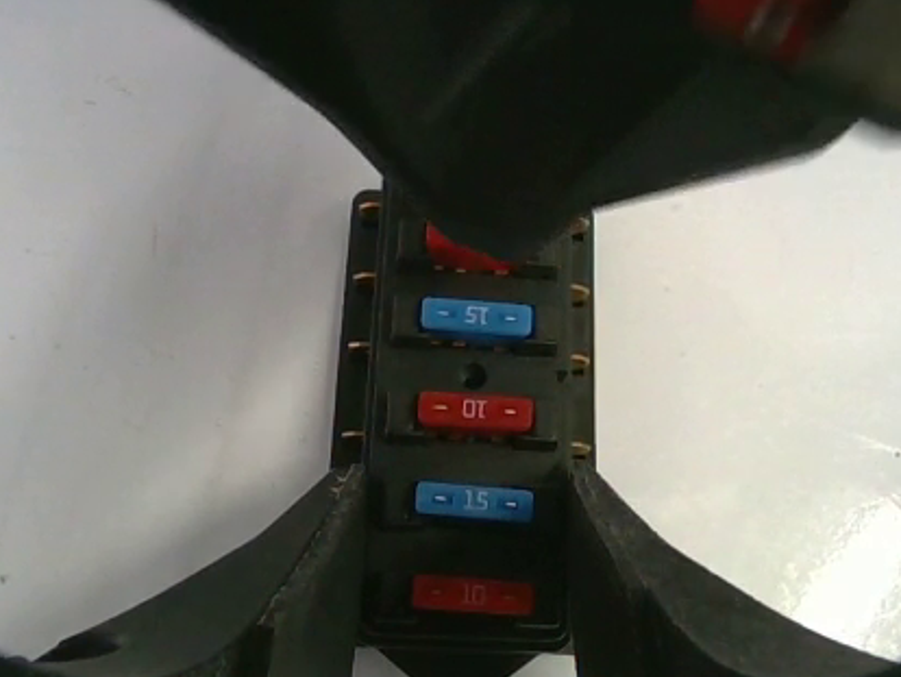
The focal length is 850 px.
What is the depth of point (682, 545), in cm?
17.2
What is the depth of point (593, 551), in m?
0.113
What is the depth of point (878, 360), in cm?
18.6
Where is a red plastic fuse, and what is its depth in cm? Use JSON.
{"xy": [434, 593], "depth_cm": 13.2}
